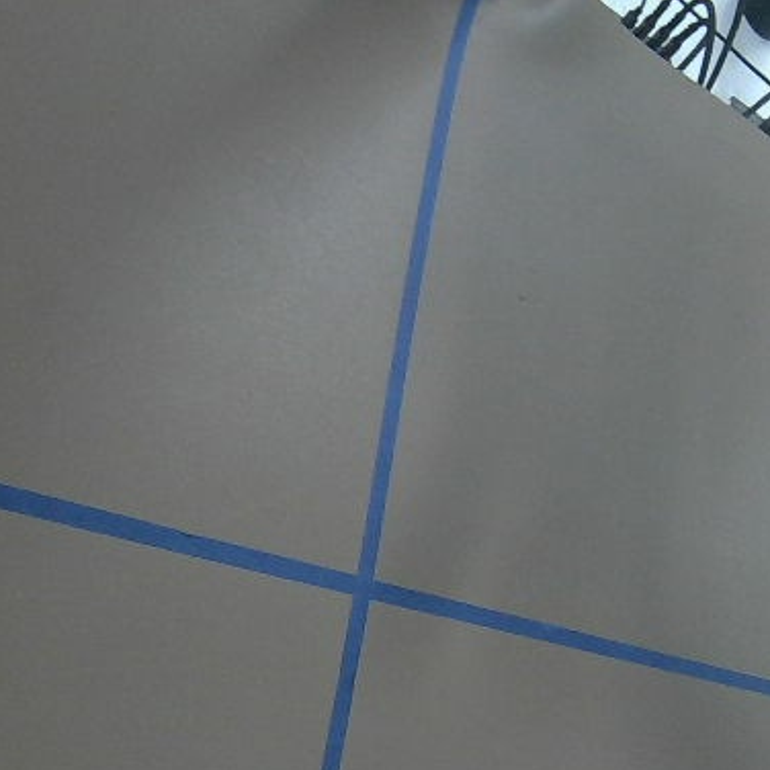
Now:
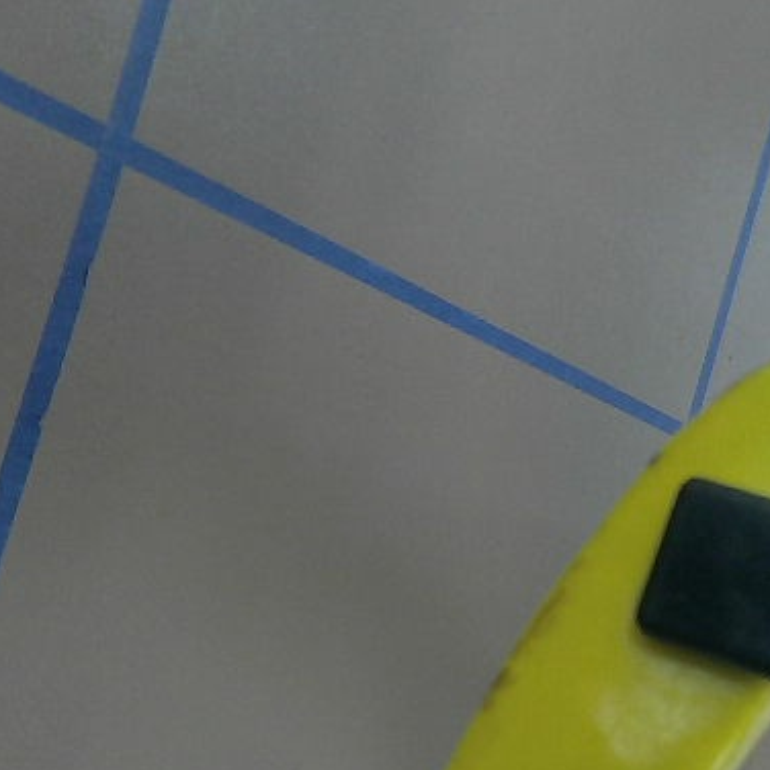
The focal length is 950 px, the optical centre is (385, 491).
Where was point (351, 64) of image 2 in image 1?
[512, 488]
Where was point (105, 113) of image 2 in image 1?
[356, 573]
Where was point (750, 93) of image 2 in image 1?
out of view
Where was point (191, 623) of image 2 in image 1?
out of view
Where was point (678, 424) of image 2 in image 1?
out of view
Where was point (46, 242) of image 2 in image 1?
[327, 674]
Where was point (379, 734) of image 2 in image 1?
out of view
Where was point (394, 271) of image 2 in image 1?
[565, 630]
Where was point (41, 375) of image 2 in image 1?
out of view
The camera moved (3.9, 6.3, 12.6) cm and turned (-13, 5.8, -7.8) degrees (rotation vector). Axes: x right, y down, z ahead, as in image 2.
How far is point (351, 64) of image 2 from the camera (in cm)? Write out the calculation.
In image 1: (512, 488)
Lens distortion: small
With the camera's turn undone = (512, 488) rotated by (13, -5.8, 7.8) degrees = (431, 281)
Disparity in y = 281 - 64 = 217 px
Pixels from centre = 281 - 491 = -210 px
Depth = (focal length * move down - pixels from centre * move ahead) / disparity = (950 * 6.3 - (-210) * 12.6) / 217 = (5985 - (-2646)) / 217 = 8631 / 217 = 39.8 cm
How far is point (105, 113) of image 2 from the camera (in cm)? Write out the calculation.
In image 1: (356, 573)
Lens distortion: small
With the camera's turn undone = (356, 573) rotated by (13, -5.8, 7.8) degrees = (262, 345)
Disparity in y = 345 - 113 = 232 px
Pixels from centre = 345 - 491 = -146 px
Depth = (focal length * move down - pixels from centre * move ahead) / disparity = (950 * 6.3 - (-146) * 12.6) / 232 = (5985 - (-1839.6)) / 232 = 7824.6 / 232 = 33.7 cm
